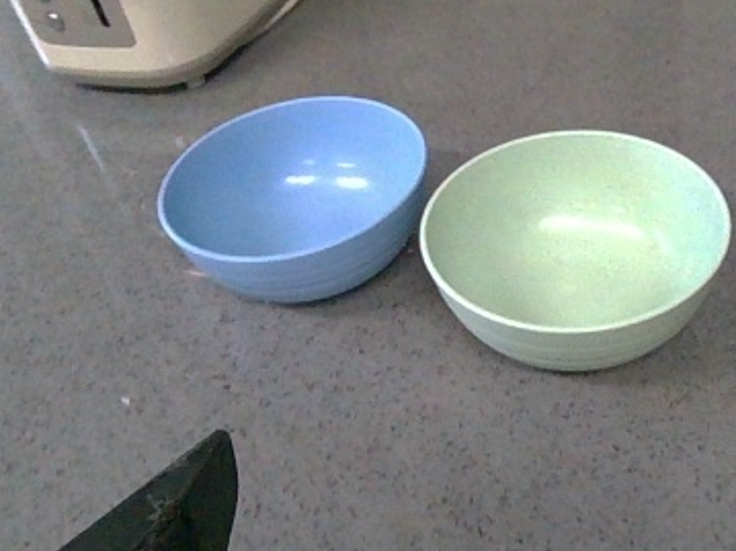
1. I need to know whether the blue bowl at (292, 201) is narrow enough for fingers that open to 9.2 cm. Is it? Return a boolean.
False
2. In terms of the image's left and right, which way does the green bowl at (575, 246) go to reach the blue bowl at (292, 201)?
left
